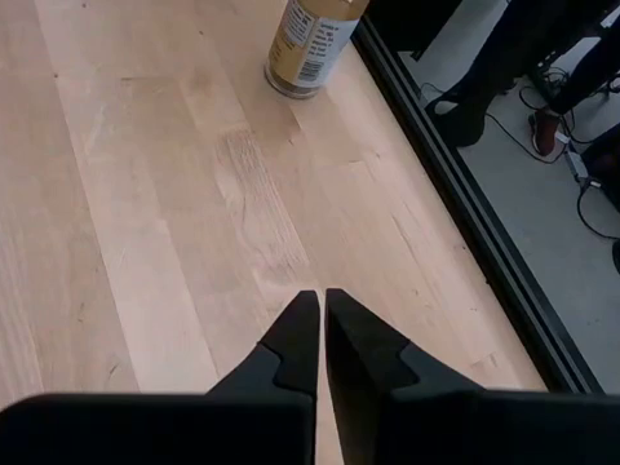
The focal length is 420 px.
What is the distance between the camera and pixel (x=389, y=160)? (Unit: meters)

0.403 m

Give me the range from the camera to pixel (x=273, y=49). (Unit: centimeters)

37.2 cm

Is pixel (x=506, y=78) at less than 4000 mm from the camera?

yes

